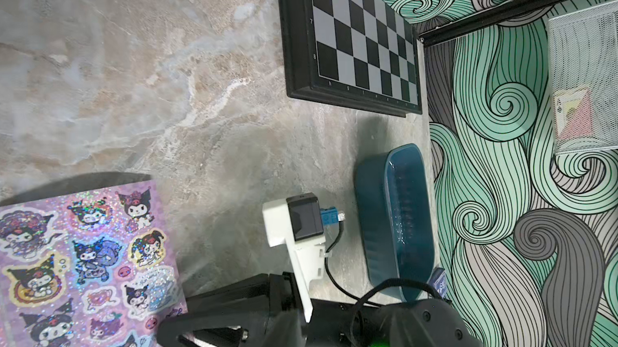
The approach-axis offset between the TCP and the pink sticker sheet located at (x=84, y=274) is 7.1 cm.
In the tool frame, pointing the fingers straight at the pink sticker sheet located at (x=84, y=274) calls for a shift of 17.7 cm to the left and 5.6 cm down.
